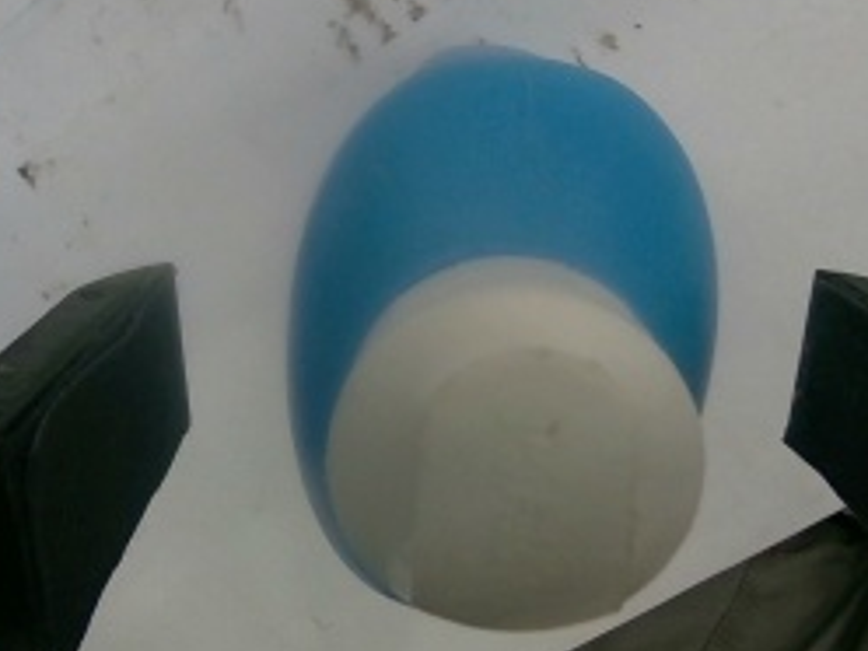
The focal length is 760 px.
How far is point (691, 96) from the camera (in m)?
0.24
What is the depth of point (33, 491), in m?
0.07
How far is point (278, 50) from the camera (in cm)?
24.2
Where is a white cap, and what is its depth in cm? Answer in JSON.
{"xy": [516, 442], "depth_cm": 5.4}
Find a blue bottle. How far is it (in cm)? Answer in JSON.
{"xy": [505, 302], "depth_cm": 6.1}
